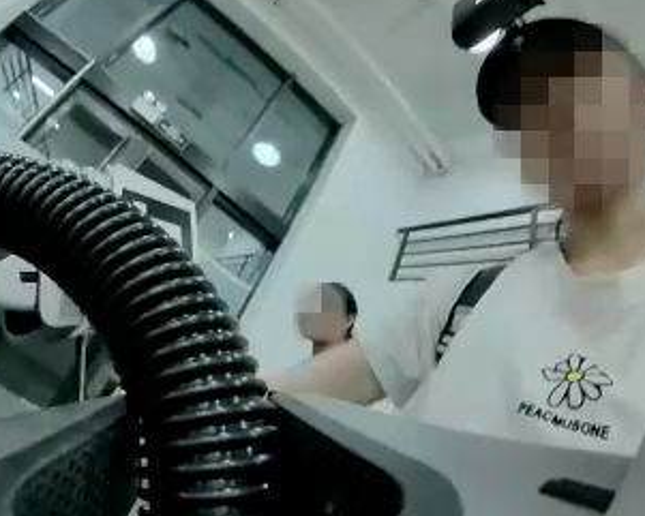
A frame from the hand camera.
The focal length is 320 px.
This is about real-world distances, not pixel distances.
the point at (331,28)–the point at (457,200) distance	2.65 metres
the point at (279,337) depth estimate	3.32 metres
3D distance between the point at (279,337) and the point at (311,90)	3.17 metres
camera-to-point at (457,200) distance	4.36 metres
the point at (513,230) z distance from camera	3.55 metres
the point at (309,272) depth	3.61 metres
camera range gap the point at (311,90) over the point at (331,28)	0.62 metres
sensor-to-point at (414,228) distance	4.53 metres
